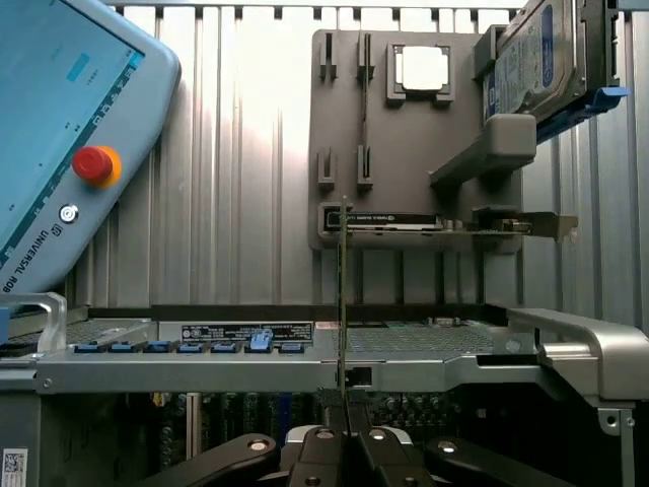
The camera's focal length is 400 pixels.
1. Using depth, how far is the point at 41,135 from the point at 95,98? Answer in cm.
6.0 centimetres or so.
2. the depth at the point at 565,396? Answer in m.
About 0.236 metres.
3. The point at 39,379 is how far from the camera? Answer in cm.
Estimated at 21.5 centimetres.
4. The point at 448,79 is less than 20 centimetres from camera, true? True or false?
false
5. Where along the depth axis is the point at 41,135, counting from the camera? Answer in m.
0.358 metres.
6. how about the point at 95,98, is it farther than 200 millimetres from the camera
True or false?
true
